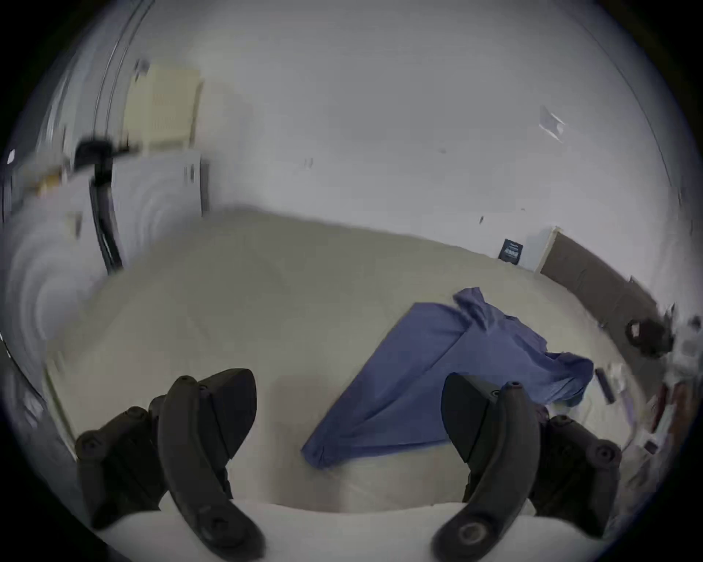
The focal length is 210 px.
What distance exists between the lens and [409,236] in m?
1.098

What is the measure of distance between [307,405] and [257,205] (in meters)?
1.065

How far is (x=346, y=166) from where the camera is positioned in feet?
2.977

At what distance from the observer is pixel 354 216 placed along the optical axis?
3.387ft

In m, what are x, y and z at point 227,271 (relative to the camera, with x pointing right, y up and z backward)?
(-0.354, 0.030, -0.526)

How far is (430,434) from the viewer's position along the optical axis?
0.235 m

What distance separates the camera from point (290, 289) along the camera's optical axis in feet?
1.640

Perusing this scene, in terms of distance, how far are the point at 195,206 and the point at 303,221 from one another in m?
0.611

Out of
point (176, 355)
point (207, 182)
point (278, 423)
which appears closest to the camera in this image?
point (278, 423)

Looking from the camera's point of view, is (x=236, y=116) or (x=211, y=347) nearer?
(x=211, y=347)

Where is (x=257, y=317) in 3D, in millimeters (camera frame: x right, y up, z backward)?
(-196, -74, -400)

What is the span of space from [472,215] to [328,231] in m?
0.777

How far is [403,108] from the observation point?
2.413ft

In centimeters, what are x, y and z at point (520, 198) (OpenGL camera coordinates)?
(98.4, 49.1, -88.9)

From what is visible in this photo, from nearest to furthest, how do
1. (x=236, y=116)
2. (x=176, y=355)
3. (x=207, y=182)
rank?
(x=176, y=355) → (x=236, y=116) → (x=207, y=182)

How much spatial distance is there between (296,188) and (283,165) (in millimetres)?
138

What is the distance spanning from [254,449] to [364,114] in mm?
1171

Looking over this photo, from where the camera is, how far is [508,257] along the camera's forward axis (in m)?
1.077

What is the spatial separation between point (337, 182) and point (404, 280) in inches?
24.53

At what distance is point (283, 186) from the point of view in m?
0.965

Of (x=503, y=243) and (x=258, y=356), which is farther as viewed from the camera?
(x=503, y=243)

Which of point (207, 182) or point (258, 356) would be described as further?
point (207, 182)

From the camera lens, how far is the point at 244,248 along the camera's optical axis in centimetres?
66.1
